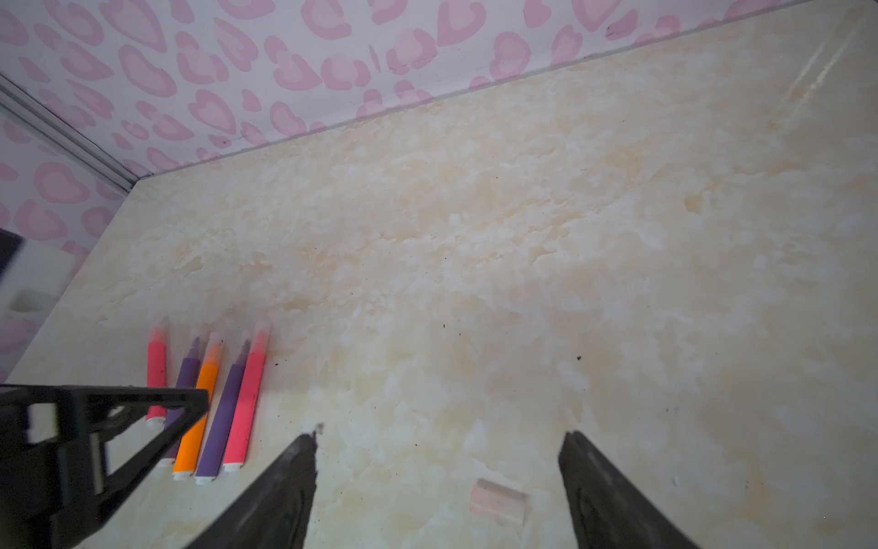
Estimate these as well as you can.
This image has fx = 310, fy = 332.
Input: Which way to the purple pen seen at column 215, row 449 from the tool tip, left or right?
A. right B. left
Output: B. left
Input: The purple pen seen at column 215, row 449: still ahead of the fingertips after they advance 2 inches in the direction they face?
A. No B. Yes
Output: B. Yes
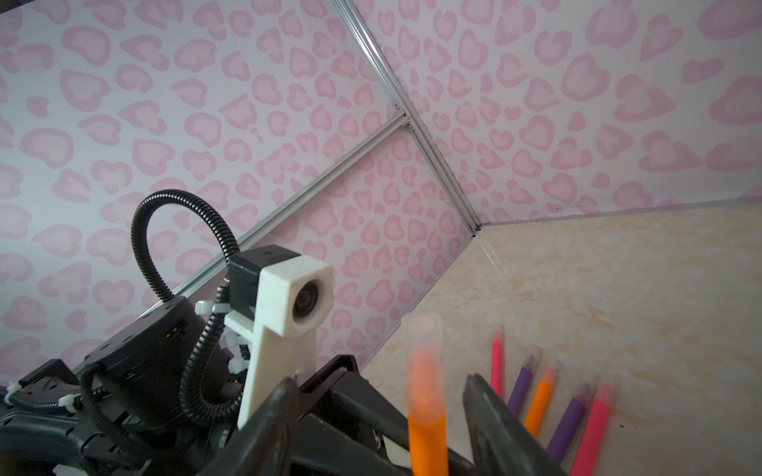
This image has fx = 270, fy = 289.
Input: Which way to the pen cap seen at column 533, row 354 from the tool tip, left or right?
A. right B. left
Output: A. right
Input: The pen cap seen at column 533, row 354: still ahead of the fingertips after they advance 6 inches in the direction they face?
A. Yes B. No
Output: A. Yes
